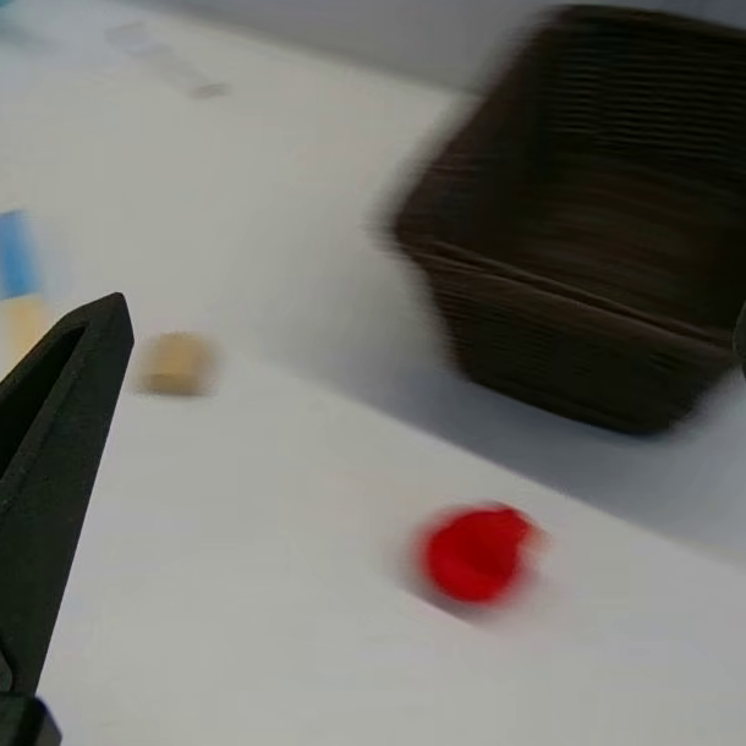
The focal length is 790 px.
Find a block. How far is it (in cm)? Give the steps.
Location: (179, 365)
Opposite edges: (144, 364), (212, 364)
Apparent size = 212 - 144 = 68 px
True size ~ 3.6 cm
Depth = focal length * true size / apparent size = 790 * 3.6 / 68 = 41.8 cm
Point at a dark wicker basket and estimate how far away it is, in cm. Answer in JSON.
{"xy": [614, 206], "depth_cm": 52.9}
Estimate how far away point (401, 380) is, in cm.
43.8
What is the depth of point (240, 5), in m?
0.688
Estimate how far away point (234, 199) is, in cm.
55.1
